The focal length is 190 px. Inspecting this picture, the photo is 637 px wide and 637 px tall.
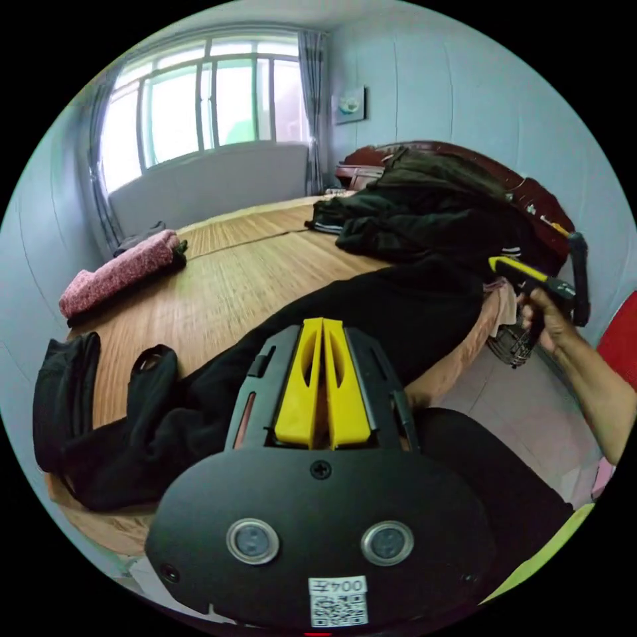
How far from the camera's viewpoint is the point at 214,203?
179.3cm

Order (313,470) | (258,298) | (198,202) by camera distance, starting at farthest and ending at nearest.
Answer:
(198,202) > (258,298) > (313,470)

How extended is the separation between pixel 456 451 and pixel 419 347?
165 millimetres

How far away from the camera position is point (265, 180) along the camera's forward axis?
1938 mm

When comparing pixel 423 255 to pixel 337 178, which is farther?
pixel 337 178

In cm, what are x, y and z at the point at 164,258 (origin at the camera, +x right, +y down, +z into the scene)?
(-57.4, -24.7, 52.3)

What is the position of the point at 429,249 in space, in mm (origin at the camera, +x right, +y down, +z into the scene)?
(357, -247, 518)

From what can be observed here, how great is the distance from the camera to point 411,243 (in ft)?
1.812

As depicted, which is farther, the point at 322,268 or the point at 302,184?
the point at 302,184

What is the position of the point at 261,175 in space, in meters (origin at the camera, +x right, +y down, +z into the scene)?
(-0.754, -1.918, 1.874)

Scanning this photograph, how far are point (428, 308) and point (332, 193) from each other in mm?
2094

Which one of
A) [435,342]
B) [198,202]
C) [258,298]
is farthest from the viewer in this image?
[198,202]

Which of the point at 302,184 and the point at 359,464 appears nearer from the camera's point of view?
the point at 359,464

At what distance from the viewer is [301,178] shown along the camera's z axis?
7.154ft

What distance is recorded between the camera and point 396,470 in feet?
0.146

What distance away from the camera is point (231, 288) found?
0.476 meters

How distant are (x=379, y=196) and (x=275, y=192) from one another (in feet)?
6.788

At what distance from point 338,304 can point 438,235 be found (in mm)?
467

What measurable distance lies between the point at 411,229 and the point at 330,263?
0.309 meters

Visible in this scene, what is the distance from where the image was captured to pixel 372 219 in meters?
0.640

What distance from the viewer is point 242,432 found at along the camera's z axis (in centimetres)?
6.0

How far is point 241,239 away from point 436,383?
0.898 meters

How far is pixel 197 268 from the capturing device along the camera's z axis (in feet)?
1.922
